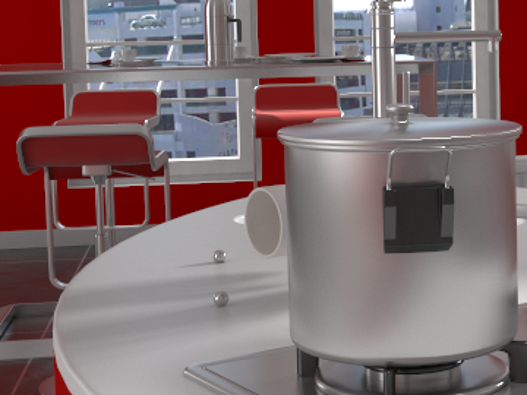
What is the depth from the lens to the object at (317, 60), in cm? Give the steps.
Edges: (284, 59), (351, 59)
True size across the line of sight ~ 24.4 cm
Size in the image = 351 - 284 = 67 px
Focal length ~ 1300 px
Distance = focal length * true size / size in the image = 1300 * 24.4 / 67 = 473.4 cm
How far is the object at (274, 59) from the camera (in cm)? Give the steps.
Edges: (245, 59), (303, 57)
True size across the line of sight ~ 21.9 cm
Size in the image = sqrt((303 - 245)**2 + (59 - 57)**2) = 58 px
Distance = focal length * true size / size in the image = 1300 * 21.9 / 58 = 490.9 cm
